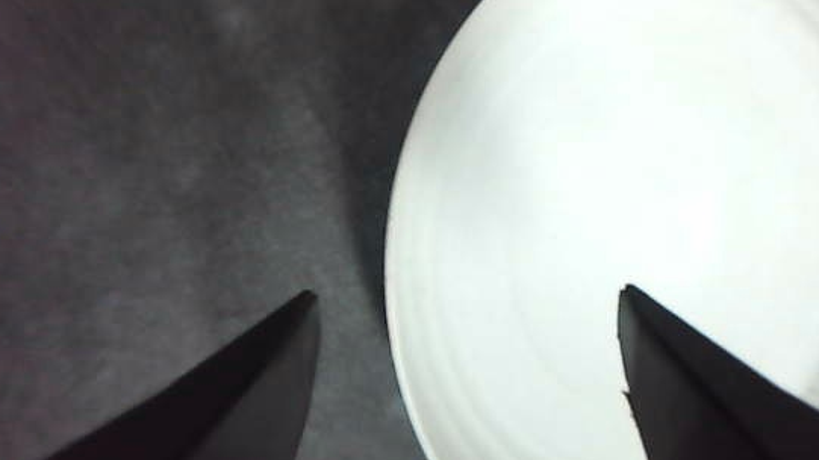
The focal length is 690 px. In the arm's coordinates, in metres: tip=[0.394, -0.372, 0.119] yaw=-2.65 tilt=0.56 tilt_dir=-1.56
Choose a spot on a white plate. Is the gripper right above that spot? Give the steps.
White plate: pixel (688, 108)
Spot straight below the gripper: (408, 285)
Offset right in the image ≈ 0.096 m
Offset up in the image ≈ 0.055 m
Image right, in the arm's axes = (cos(yaw), sin(yaw)) = (cos(-2.65), sin(-2.65)) = (-0.882, -0.472)
Image up, in the arm's axes = (-sin(yaw), cos(yaw)) = (0.472, -0.882)
Move = offset right × image right + offset up × image up = 0.096 × (-0.882, -0.472) + 0.055 × (0.472, -0.882) = (-0.059, -0.094) m
Target = tip + move = (0.394, -0.372) + (-0.059, -0.094) = (0.335, -0.466) m
Length of the move = √((-0.059)² + (-0.094)²) = 0.111 m
Lined up (within 0.02 m)? 0.111 ≥ 0.02, so no
